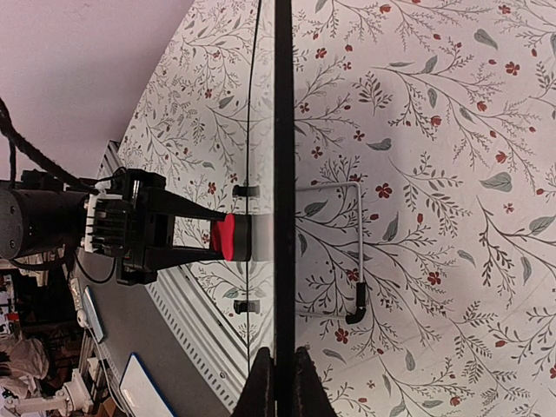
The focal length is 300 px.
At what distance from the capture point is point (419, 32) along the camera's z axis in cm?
27.6

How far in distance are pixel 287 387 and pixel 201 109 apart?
1.543 feet

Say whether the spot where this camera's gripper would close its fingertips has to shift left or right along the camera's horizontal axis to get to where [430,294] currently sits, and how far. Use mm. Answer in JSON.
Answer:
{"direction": "right", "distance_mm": 149}

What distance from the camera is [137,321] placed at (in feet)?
1.820

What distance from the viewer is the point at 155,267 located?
0.224 m

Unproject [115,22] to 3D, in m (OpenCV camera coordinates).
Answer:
(-0.356, -0.400, 0.486)

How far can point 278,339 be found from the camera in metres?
0.077

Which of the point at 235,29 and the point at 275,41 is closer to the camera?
the point at 275,41

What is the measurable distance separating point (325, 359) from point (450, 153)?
0.269 metres

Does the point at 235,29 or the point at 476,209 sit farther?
the point at 235,29

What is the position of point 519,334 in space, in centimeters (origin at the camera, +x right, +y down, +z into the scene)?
(23.4, 12.4, 20.3)

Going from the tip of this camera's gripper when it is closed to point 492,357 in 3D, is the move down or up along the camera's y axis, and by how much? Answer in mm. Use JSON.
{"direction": "down", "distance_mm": 98}

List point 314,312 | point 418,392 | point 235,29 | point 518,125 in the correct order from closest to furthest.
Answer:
point 518,125, point 418,392, point 314,312, point 235,29

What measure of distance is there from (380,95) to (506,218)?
0.615ft

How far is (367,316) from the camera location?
29.7cm

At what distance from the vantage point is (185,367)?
0.459 metres

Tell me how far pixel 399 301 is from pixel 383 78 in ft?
0.800

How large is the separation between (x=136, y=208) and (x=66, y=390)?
95.4 centimetres

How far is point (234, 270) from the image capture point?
40.4cm

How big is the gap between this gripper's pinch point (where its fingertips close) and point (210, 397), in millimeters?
441

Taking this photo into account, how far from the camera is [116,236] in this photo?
0.501 ft

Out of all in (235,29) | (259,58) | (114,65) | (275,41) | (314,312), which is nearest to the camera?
(275,41)

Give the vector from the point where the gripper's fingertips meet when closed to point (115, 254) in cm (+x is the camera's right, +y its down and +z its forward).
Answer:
(-9.7, -2.5, 6.0)

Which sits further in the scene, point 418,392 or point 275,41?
point 418,392

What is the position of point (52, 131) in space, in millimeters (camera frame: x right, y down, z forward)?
(-551, -183, 557)

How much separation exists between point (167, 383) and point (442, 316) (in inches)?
20.35

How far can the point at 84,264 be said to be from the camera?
0.756 meters
